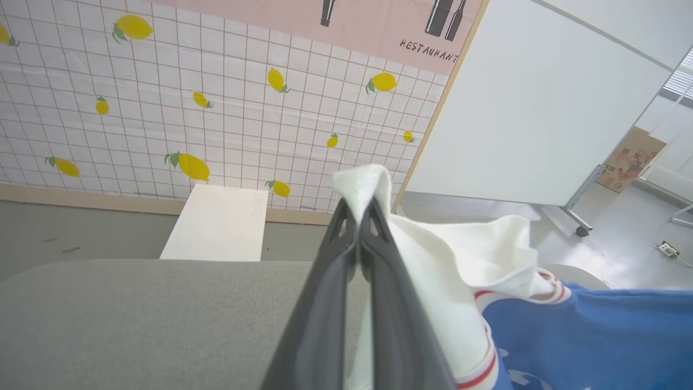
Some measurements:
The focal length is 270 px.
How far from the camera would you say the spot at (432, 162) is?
approximately 1144 mm
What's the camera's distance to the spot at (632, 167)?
approximately 2072 mm
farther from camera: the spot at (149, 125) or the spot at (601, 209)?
the spot at (601, 209)
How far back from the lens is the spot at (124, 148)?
approximately 703 mm
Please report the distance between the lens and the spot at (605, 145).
approximately 1279 mm
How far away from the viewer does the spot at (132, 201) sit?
approximately 808 mm
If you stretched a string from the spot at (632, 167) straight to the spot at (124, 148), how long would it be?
approximately 3299 mm
